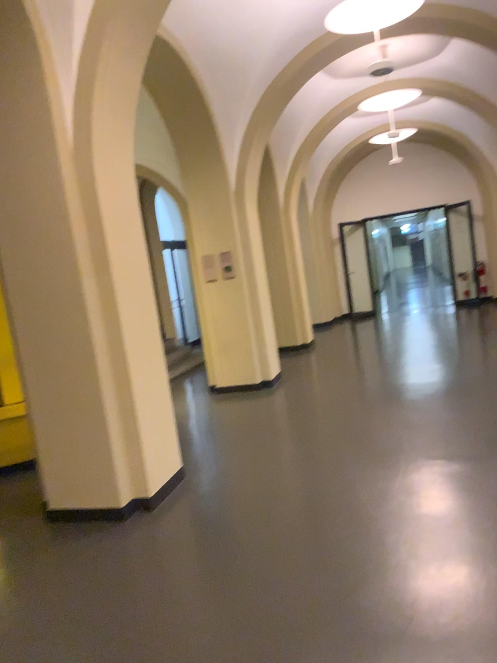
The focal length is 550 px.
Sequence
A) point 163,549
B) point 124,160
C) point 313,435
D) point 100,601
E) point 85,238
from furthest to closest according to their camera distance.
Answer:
point 313,435 → point 124,160 → point 85,238 → point 163,549 → point 100,601

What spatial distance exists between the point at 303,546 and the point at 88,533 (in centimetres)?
135

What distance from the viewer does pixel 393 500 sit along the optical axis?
10.5 feet

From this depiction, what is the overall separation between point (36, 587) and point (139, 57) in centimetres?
310

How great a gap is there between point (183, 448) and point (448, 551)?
244 centimetres

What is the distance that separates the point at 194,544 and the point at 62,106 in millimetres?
2653

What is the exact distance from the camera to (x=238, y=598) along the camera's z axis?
2.46 metres

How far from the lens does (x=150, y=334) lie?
3.67m

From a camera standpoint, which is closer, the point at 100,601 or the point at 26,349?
the point at 100,601

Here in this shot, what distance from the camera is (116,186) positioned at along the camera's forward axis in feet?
11.7

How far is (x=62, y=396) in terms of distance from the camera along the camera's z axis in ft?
11.6

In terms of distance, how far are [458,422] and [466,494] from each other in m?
1.29

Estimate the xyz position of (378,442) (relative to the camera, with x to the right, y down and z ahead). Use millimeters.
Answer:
(982, 891, 4152)

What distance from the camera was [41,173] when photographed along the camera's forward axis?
3.35 meters

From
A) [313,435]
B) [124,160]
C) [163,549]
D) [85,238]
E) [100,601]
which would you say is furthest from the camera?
[313,435]

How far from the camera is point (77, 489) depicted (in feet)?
11.8

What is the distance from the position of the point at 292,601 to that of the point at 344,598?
0.22m

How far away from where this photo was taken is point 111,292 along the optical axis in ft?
11.4

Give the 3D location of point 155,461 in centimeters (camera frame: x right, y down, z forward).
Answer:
(-62, 92, 373)

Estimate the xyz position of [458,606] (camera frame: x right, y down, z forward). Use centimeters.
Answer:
(84, 112, 220)

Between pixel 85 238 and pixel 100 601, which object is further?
pixel 85 238

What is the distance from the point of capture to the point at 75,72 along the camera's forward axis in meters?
3.29
